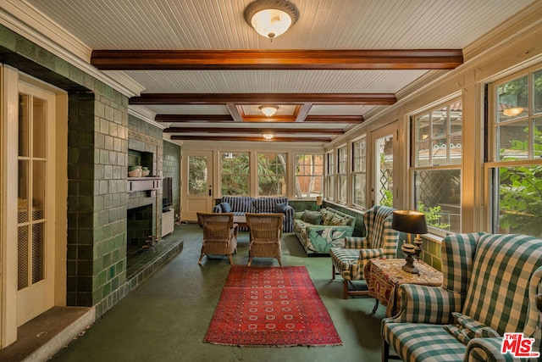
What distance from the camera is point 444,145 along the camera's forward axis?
2.80 meters

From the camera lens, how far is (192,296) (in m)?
3.04

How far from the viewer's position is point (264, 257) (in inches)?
156

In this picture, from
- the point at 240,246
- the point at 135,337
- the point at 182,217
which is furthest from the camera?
the point at 182,217

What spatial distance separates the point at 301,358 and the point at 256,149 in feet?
20.7

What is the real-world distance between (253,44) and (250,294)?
271 cm

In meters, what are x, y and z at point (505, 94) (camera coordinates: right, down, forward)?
(1.94, -0.72, 2.09)

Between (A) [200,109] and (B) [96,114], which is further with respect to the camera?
(A) [200,109]

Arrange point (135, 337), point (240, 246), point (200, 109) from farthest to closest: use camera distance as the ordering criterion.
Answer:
point (240, 246)
point (200, 109)
point (135, 337)

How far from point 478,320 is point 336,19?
2266 millimetres

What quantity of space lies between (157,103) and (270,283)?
2966 millimetres

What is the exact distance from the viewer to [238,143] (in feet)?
25.5

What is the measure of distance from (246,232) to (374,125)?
4166 millimetres

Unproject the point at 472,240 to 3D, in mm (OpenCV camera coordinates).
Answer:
(1492, 440, 1875)

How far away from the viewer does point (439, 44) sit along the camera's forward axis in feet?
7.27

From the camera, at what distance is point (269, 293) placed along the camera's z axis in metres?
3.08

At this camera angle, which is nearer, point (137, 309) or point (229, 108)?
point (137, 309)

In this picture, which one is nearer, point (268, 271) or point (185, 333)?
point (185, 333)

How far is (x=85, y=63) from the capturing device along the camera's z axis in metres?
2.34

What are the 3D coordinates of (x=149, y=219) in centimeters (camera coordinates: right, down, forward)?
(-227, 73, 473)

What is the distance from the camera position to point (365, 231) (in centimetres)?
400

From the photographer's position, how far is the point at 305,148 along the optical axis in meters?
7.93

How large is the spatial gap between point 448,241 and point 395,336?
81 centimetres
